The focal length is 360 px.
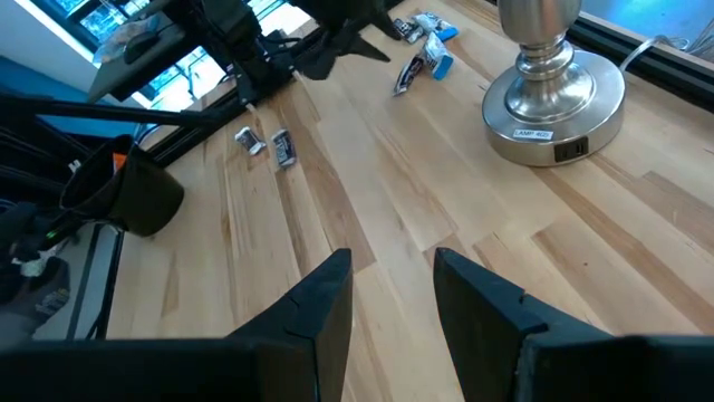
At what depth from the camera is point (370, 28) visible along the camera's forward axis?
25.60 inches

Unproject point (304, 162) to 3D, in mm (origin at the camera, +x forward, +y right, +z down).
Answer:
(525, -87, -56)

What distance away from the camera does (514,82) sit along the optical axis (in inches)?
14.50

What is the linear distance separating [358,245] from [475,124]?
0.637ft

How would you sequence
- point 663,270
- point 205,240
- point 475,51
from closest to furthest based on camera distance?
point 663,270
point 475,51
point 205,240

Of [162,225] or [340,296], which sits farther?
[162,225]

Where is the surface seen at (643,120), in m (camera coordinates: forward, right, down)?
(0.332, 0.259, -0.075)

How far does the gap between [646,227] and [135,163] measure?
2.085 feet

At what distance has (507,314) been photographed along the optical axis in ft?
0.214

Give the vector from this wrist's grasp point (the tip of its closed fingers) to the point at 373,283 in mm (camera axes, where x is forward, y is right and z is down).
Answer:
(257, -1, 64)

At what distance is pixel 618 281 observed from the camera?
0.890 feet

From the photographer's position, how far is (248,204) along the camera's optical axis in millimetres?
528

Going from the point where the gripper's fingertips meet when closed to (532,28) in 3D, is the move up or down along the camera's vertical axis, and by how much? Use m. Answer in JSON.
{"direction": "up", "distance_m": 0.153}

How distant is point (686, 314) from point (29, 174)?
3.230m

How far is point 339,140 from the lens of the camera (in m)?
0.517

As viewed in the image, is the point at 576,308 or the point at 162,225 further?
the point at 162,225

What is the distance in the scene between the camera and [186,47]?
1032 mm

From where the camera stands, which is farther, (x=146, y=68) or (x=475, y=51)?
(x=146, y=68)

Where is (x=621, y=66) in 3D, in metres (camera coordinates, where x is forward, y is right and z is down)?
(0.349, 0.252, -0.131)

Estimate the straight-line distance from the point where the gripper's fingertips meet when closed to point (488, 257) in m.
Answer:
0.244

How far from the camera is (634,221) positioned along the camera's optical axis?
0.948ft

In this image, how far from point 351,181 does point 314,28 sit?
41.6 cm

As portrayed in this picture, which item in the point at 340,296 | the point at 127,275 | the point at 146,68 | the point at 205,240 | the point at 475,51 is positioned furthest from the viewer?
the point at 146,68

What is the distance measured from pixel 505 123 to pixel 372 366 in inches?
10.40

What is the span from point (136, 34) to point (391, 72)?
105.1 centimetres

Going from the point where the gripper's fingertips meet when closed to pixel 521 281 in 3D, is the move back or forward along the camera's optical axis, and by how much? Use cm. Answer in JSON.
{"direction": "forward", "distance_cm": 19.3}

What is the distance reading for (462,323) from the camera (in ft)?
0.271
